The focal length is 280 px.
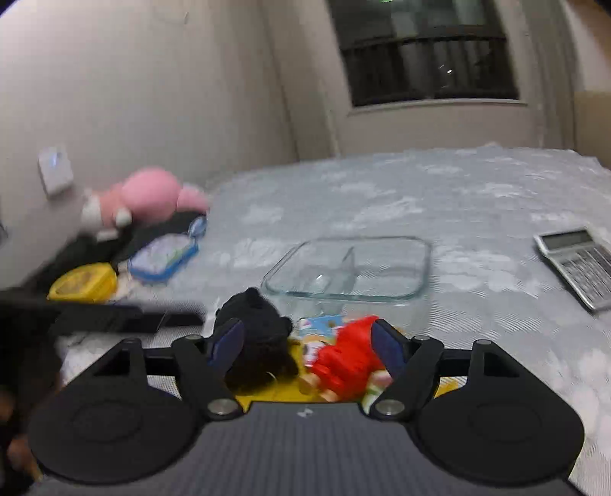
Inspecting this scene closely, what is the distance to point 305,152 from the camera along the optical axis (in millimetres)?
2210

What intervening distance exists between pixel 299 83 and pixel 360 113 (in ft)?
1.770

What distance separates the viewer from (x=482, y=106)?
1.567 m

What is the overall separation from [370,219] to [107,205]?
0.822m

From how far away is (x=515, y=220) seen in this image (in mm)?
422

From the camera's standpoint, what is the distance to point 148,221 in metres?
0.843

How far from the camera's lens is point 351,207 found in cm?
66.1

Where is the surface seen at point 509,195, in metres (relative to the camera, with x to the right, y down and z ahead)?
(0.475, -0.142, 0.526)

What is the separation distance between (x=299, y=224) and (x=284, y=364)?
0.431 meters

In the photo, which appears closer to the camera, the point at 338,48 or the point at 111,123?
the point at 111,123

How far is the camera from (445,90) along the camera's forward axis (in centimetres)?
171.0

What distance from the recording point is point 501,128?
156.1 cm

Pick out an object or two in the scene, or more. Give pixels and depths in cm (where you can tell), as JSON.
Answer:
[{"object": "black plush", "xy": [254, 336], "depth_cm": 22.9}, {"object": "blue patterned case", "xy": [164, 258], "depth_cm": 54.3}, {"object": "calculator", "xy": [579, 263]}, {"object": "pink plush", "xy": [147, 197], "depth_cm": 83.2}, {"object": "divided glass dish", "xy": [349, 269]}, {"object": "yellow box", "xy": [82, 284], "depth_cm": 45.3}]

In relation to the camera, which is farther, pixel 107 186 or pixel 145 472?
pixel 107 186

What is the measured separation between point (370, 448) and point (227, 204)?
100.8 centimetres

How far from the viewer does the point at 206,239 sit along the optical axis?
696mm

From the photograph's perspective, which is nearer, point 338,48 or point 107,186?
point 107,186

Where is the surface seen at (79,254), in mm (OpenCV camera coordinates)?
(-597, -6, 579)
